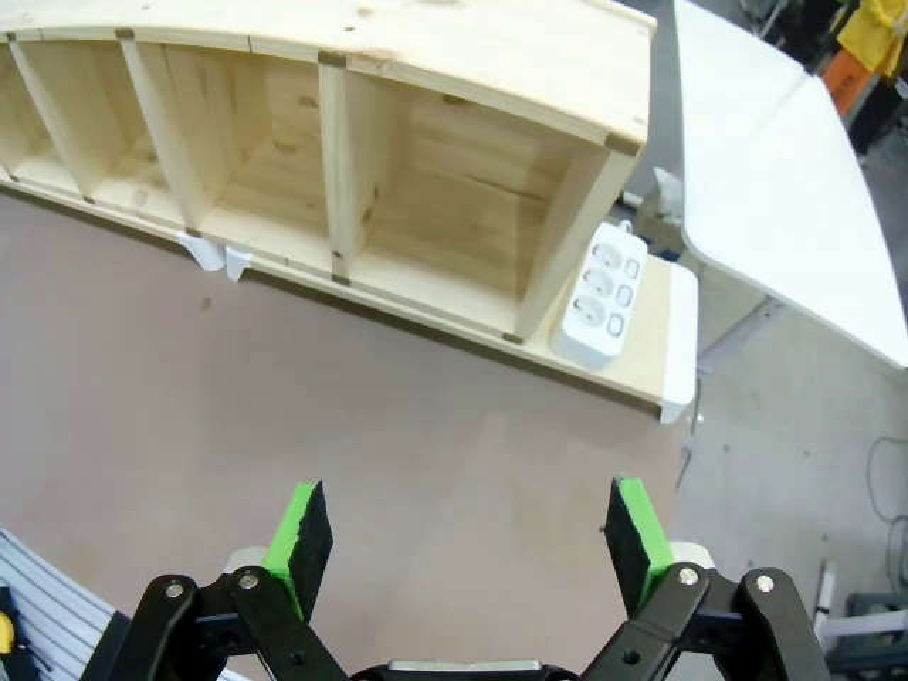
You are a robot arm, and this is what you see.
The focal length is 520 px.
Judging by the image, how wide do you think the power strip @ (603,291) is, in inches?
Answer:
2.7 in.
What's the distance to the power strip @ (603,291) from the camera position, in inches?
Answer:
21.3 in.
